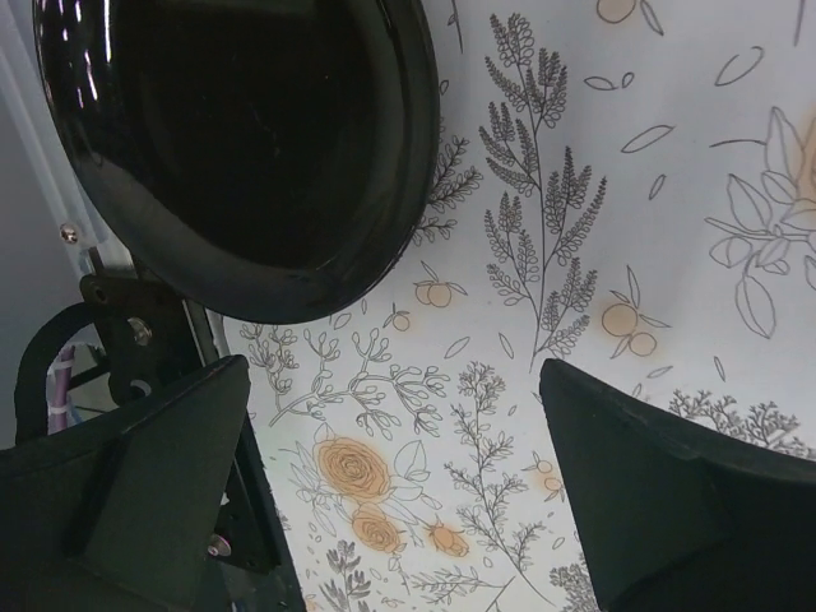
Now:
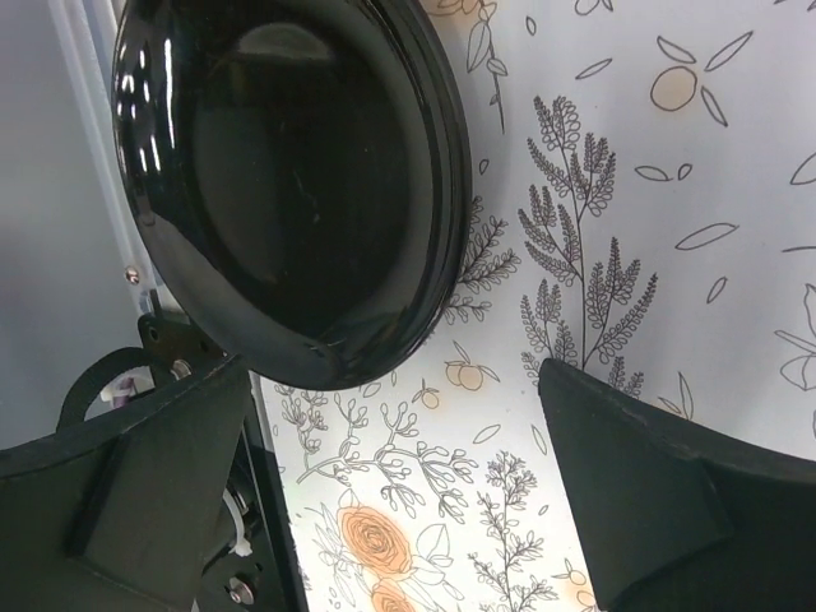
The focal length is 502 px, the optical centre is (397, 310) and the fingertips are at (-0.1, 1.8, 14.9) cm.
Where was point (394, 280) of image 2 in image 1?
[365, 204]
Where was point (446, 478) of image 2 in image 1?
[420, 396]
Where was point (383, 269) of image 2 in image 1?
[354, 195]
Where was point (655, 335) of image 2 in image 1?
[606, 234]
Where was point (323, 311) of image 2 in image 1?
[297, 242]
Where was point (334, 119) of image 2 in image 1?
[295, 44]
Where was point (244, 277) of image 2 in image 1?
[203, 218]
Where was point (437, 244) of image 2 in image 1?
[408, 165]
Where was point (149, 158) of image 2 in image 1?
[87, 96]
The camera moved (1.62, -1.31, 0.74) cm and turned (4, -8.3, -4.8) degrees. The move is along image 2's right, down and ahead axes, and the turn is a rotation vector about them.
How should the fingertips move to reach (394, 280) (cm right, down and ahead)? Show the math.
Match in image 1: (365, 204)
Lens distortion: small
Corrected for the turn = (365, 204) rotated by (-4, 8.3, 4.8) degrees = (445, 241)
Disparity in x = 445 - 394 = 51 px
Pixels from centre = 445 - 397 = 48 px
Depth = (focal length * move right - pixels from centre * move ahead) / disparity = (502 * 1.62 - 48 * 0.74) / 51 = (813.24 - 35.52) / 51 = 777.72 / 51 = 15.2 cm
Right of the camera = (x - centre x) * depth / focal length = (394 - 397) * 15.2 / 502 = -0.1 cm
Down from the camera = (y - centre y) * depth / focal length = (280 - 310) * 15.2 / 502 = -0.9 cm
Offset = (right, down, depth) - fingertips = (-0.1, -0.9, 15.2) - (-0.1, 1.8, 14.9) = (0.0, -2.7, 0.3) cm
If I closed now, would that point be between the fingertips? no
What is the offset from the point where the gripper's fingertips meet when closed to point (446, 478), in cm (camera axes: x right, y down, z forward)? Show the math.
Match in image 1: (420, 396)
Lens distortion: small
Corrected for the turn = (420, 396) rotated by (-4, 8.3, 4.8) degrees = (486, 439)
Disparity in x = 486 - 446 = 40 px
Pixels from centre = 486 - 397 = 89 px
Depth = (focal length * move right - pixels from centre * move ahead) / disparity = (502 * 1.62 - 89 * 0.74) / 40 = (813.24 - 65.86) / 40 = 747.38 / 40 = 18.7 cm
Right of the camera = (x - centre x) * depth / focal length = (446 - 397) * 18.7 / 502 = 1.8 cm
Down from the camera = (y - centre y) * depth / focal length = (478 - 310) * 18.7 / 502 = 6.3 cm
Offset = (right, down, depth) - fingertips = (1.8, 6.3, 18.7) - (-0.1, 1.8, 14.9) = (1.9, 4.5, 3.8) cm
If I closed now, would that point be between the fingertips? no
